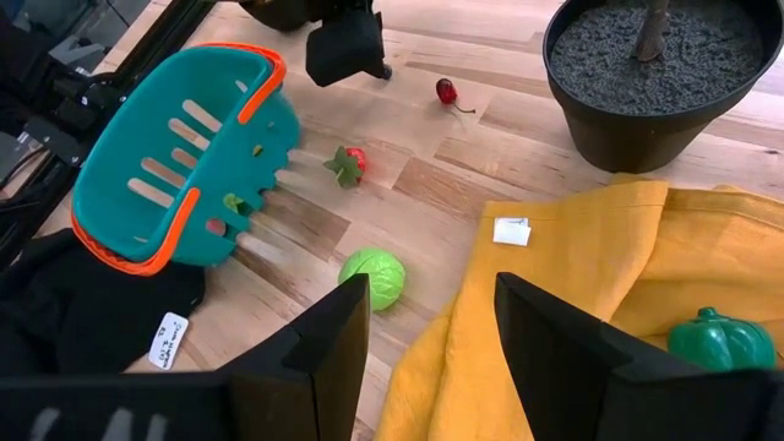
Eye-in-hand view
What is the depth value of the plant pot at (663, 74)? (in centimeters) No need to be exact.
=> It's 24 centimeters away.
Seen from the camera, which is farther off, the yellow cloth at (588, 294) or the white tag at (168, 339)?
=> That would be the white tag.
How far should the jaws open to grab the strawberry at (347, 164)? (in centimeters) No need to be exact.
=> That'd be about 3 centimeters.
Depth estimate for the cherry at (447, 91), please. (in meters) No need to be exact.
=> It's about 0.38 meters away.
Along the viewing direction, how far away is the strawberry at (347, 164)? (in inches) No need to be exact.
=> Somewhere near 14 inches.
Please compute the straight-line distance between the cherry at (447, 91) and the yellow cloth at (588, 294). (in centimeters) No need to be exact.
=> Looks like 22 centimeters.
